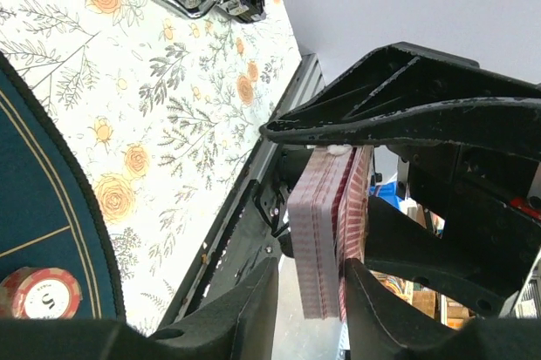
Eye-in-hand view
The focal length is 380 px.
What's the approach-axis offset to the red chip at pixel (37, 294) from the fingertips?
0.9 inches

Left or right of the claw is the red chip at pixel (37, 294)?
left

